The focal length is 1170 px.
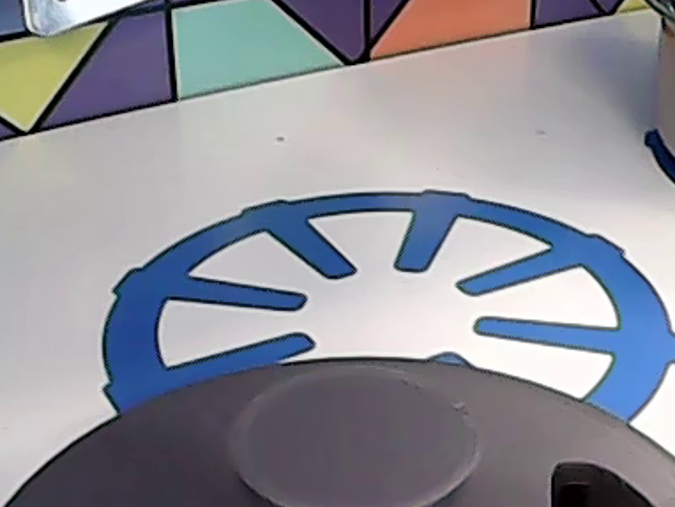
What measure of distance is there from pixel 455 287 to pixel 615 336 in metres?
0.034

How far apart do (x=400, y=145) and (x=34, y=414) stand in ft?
0.422

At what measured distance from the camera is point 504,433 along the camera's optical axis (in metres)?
0.170

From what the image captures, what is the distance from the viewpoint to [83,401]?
0.192m

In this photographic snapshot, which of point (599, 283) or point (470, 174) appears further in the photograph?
point (470, 174)

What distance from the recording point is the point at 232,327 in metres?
0.212

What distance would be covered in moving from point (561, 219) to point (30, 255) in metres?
0.111

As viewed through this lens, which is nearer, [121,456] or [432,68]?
[121,456]

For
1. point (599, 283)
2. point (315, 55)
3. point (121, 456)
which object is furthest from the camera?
point (315, 55)

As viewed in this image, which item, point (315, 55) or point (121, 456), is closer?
point (121, 456)

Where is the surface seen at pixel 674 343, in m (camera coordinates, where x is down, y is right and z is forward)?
(0.016, 0.060, 0.201)

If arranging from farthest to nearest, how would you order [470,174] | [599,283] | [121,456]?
[470,174] > [599,283] > [121,456]

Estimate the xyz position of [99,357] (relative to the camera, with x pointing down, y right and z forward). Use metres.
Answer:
(0.018, -0.041, 0.204)

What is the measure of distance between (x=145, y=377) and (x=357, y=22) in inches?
6.52

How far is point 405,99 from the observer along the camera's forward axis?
31.5 centimetres

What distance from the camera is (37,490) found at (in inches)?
6.54

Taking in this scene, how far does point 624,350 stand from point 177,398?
7.7cm

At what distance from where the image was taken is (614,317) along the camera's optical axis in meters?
0.210

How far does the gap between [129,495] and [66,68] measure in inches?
6.36

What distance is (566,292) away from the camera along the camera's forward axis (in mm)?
219

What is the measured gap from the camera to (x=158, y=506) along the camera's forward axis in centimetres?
16.0

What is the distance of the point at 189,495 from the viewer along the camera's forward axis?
16.1cm

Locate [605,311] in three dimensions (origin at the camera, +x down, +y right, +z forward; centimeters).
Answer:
(1.1, 5.0, 21.3)
